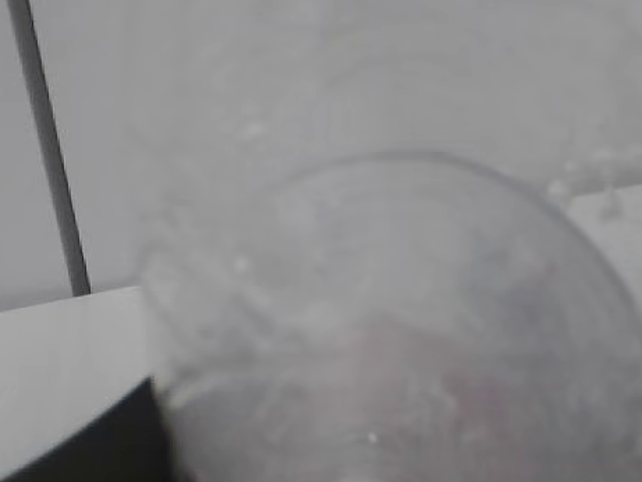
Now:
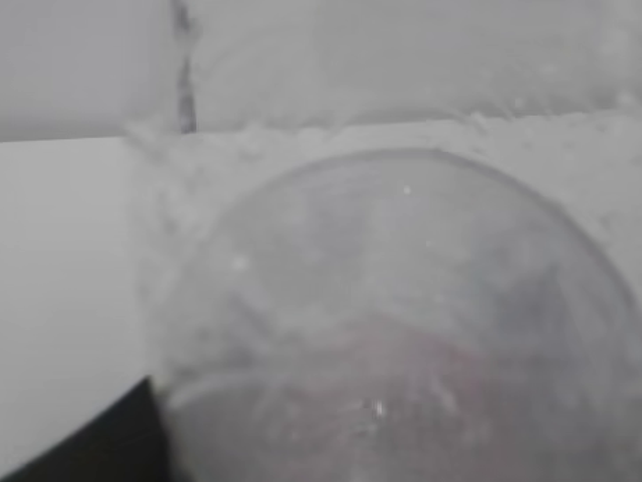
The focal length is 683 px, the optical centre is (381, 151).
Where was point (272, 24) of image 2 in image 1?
[159, 191]
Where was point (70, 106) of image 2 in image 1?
out of view
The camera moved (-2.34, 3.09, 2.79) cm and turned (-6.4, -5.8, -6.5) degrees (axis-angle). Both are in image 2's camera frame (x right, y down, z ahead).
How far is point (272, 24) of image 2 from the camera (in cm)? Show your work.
In image 1: (159, 191)
Lens distortion: small
Corrected for the turn = (159, 191) rotated by (6.4, 5.8, 6.5) degrees = (234, 94)
Shift in y = 94 - 24 = 70 px
Pixels from centre = 94 - 151 = -57 px
Depth = (focal length × move down - pixels from centre × move ahead) / shift = (683 × 3.09 - (-57) × 2.79) / 70 = (2110.47 - (-159.03)) / 70 = 2269.5 / 70 = 32.4 cm
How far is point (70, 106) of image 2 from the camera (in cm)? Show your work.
In image 1: out of view, so can't triangulate
Depth ≈ 33.5 cm
